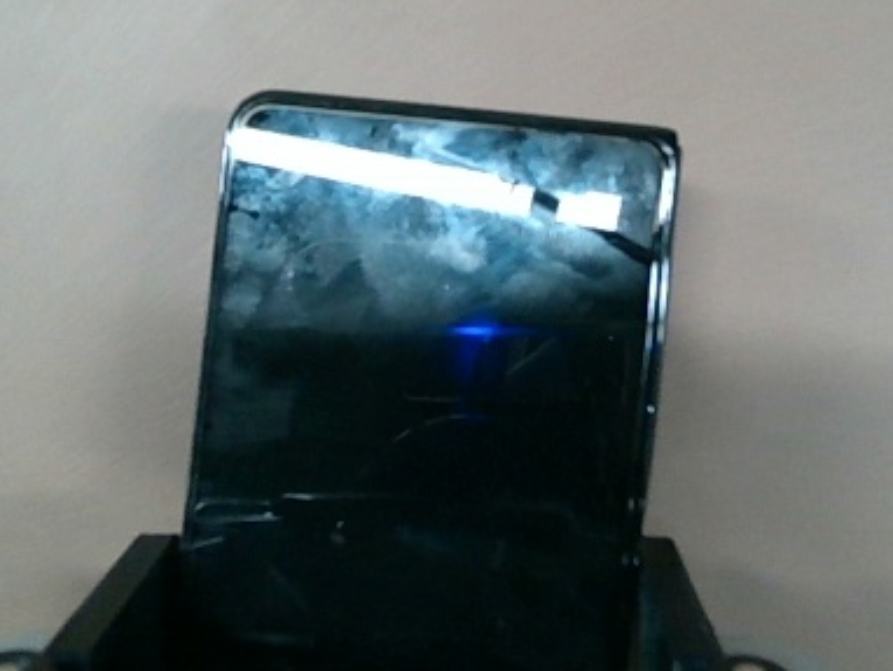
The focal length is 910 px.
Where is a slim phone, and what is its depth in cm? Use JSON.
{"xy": [426, 414], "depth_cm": 14.7}
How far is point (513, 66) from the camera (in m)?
0.173
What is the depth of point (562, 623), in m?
0.145
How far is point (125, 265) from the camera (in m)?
0.170
